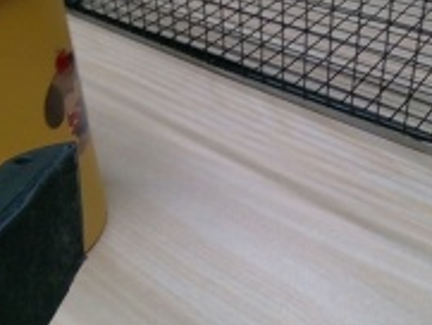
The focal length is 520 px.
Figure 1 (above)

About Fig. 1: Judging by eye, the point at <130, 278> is twenty centimetres from the camera.
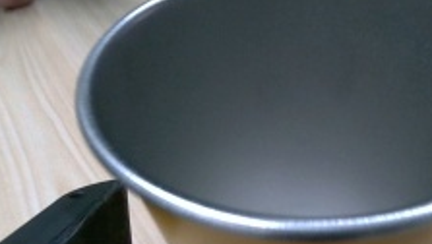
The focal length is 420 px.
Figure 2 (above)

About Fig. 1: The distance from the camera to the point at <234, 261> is twenty centimetres.
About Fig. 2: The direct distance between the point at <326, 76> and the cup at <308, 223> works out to eight centimetres.
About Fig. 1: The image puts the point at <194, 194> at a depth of twenty-three centimetres.
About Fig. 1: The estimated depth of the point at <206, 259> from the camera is twenty centimetres.
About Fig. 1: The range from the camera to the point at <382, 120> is twenty-four centimetres.
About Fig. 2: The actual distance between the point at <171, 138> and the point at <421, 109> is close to seven centimetres.
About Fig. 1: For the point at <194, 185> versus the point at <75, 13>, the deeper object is the point at <75, 13>.
